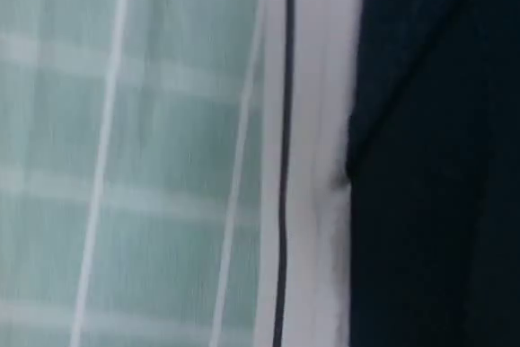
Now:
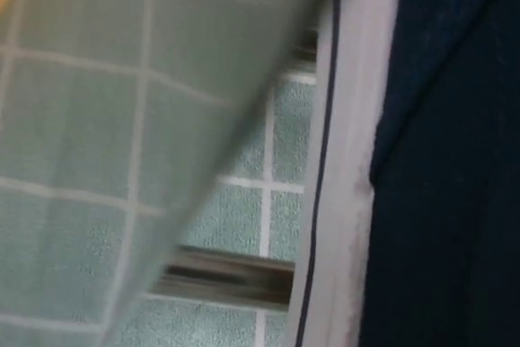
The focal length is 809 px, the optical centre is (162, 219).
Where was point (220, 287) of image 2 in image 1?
out of view
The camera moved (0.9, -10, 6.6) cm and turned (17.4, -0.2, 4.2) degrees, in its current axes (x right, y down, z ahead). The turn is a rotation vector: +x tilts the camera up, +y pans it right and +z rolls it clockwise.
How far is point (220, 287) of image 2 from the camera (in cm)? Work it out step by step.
Match in image 1: out of view, so can't triangulate
Depth ≈ 24.9 cm
